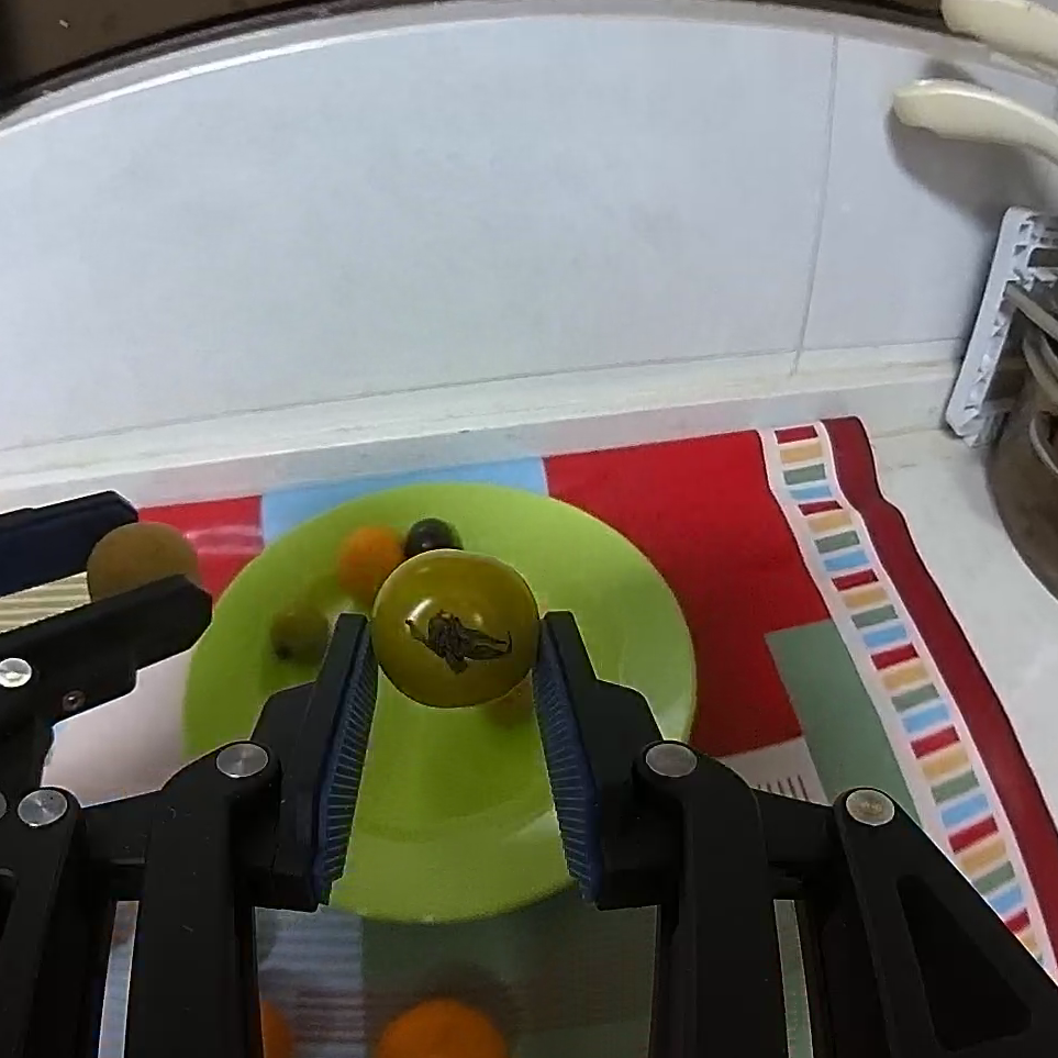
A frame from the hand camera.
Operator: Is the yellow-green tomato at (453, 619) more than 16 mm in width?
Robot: Yes.
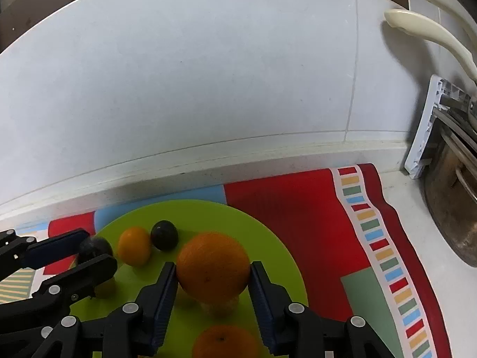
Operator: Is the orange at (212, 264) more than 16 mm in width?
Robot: Yes.
